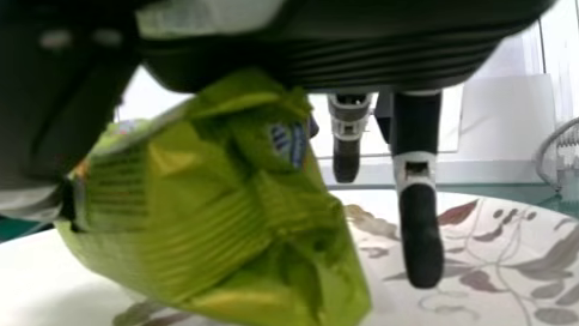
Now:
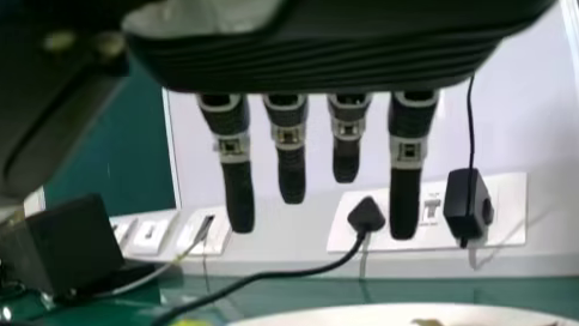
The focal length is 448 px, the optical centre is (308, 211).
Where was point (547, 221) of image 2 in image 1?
[481, 129]
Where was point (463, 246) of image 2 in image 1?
[394, 149]
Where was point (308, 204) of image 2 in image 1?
hidden
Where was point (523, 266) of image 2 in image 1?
[454, 172]
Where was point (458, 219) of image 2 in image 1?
[389, 119]
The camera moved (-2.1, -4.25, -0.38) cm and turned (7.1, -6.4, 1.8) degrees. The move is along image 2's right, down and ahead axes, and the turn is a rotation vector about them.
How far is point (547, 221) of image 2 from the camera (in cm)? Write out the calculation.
In image 1: (481, 129)
Lens distortion: too large to triangulate
Depth ≈ 38.8 cm
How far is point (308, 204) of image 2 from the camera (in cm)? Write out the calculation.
In image 1: hidden, so can't triangulate
Depth ≈ 58.8 cm
